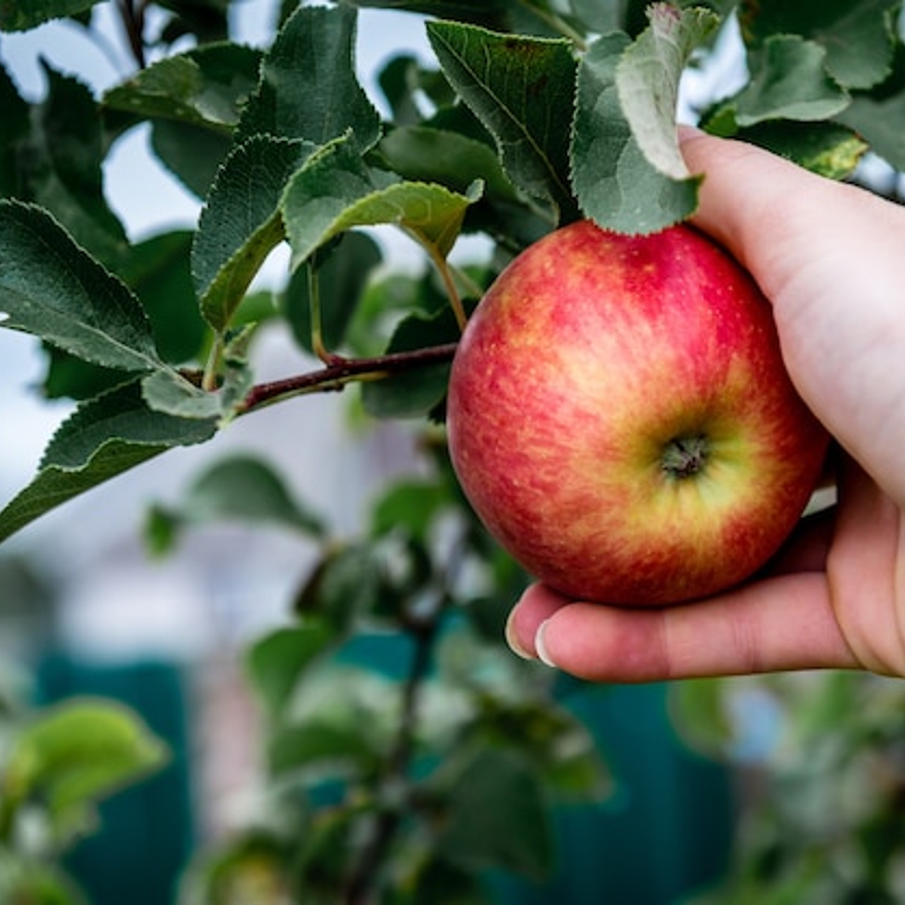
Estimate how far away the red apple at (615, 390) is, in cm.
28.3
